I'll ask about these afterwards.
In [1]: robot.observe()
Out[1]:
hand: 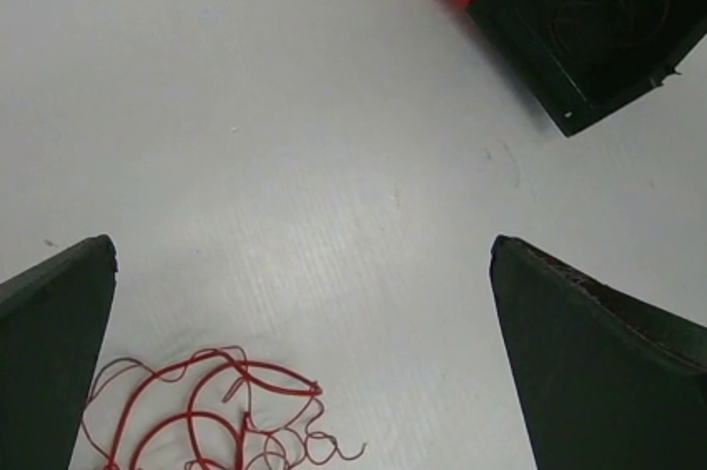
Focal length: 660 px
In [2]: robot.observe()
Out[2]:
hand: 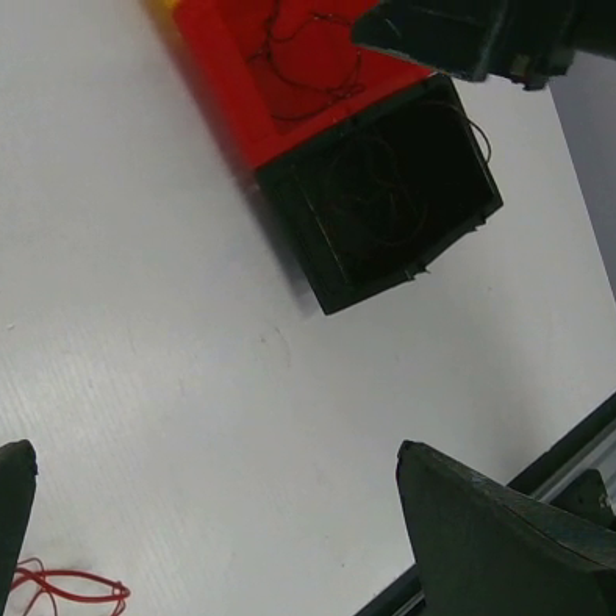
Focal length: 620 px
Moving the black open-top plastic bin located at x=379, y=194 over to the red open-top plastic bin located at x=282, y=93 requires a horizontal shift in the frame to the left.
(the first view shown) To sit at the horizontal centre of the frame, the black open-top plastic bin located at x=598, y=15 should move left.
